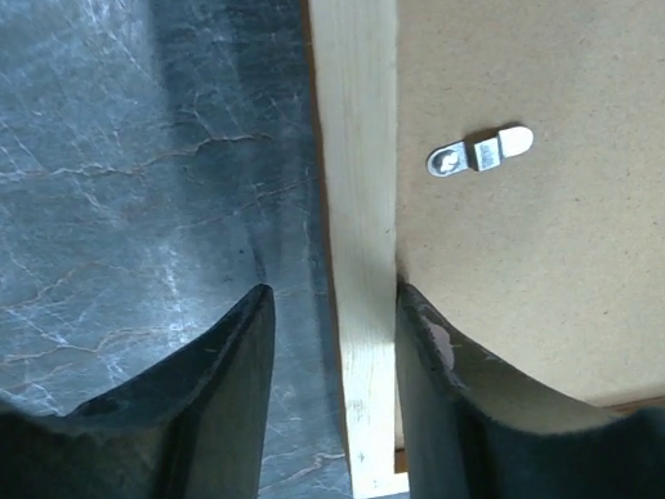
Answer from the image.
How far is pixel (50, 204) away from pixel (568, 424)?
a. 0.192 m
b. 0.070 m
c. 0.319 m
d. 0.116 m
Answer: d
Camera distance of pixel (50, 204)?
a. 0.128 m
b. 0.203 m
c. 0.081 m
Answer: a
How much is the distance from pixel (299, 264) to pixel (509, 196)?
a. 0.087 m
b. 0.131 m
c. 0.057 m
d. 0.038 m
Answer: c
Depth reading at pixel (568, 424)?
a. 0.015 m
b. 0.064 m
c. 0.031 m
Answer: b
Please tell me the depth of pixel (509, 196) as seen from the camera.
a. 0.042 m
b. 0.138 m
c. 0.076 m
Answer: b
Checking: how far is pixel (224, 294) from pixel (147, 138)?
a. 0.051 m
b. 0.033 m
Answer: a
